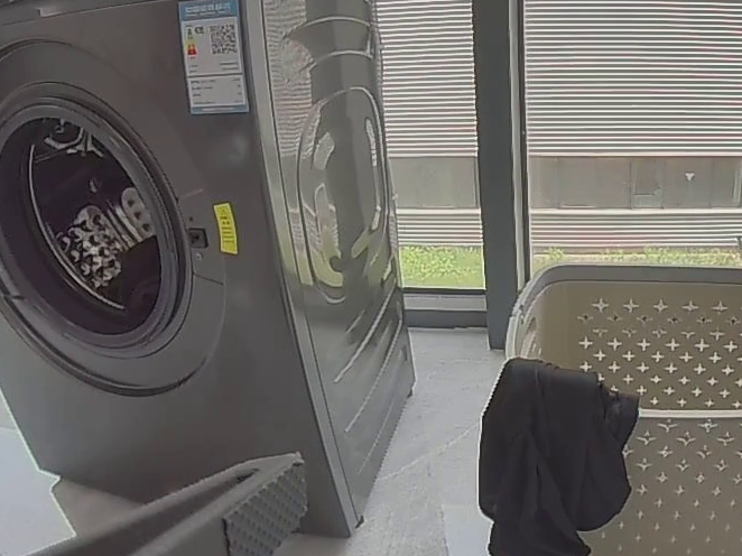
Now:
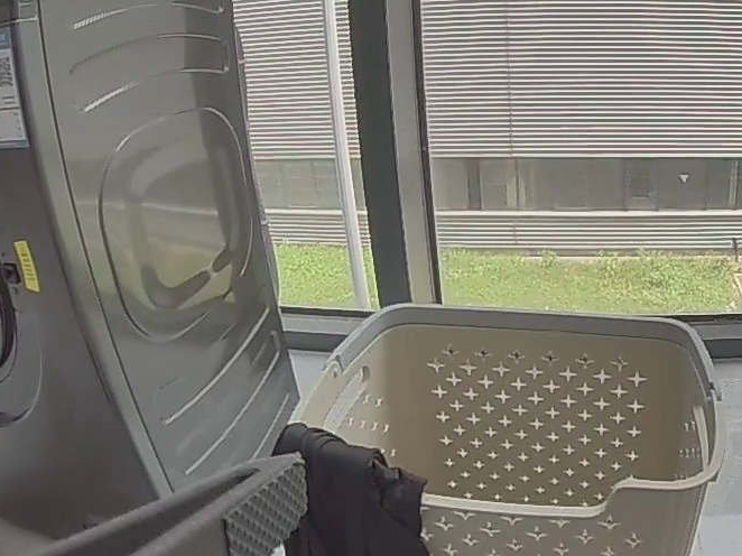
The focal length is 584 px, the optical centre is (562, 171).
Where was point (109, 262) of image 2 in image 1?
[302, 228]
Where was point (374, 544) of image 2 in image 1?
[594, 458]
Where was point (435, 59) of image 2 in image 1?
[539, 51]
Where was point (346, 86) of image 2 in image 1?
[451, 75]
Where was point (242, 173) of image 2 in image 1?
[381, 151]
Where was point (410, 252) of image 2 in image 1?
[517, 236]
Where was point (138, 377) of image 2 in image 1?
[318, 337]
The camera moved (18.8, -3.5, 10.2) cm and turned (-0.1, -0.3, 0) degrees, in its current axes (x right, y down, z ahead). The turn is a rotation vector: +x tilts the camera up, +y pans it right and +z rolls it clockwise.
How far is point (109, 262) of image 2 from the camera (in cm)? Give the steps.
Match in image 1: (302, 228)
Lens distortion: too large to triangulate
Depth by eye ≈ 51.3 cm
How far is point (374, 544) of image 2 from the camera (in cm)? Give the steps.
Match in image 1: (594, 458)
Lens distortion: too large to triangulate
Depth by eye ≈ 42.3 cm
